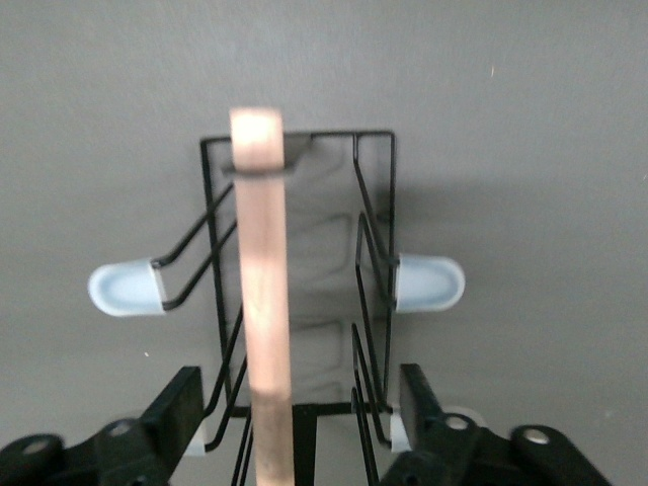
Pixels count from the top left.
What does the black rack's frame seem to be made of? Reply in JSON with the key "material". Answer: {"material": "metal wire"}
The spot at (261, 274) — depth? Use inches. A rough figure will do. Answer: ~4 inches
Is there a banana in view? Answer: No, there's no banana in view.
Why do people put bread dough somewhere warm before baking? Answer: Warmth helps the yeast work faster, so the dough rises.
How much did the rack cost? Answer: Can't tell from the photo.
